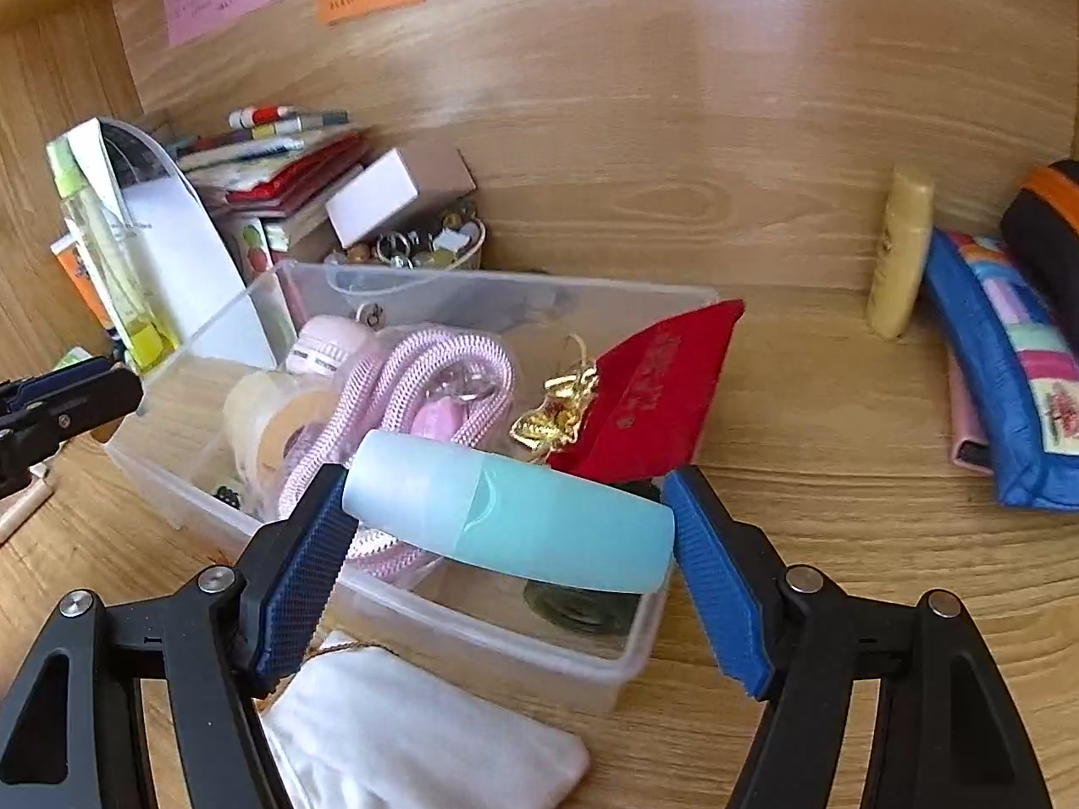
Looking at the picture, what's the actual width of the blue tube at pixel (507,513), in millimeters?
24
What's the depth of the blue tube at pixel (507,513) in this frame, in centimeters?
10
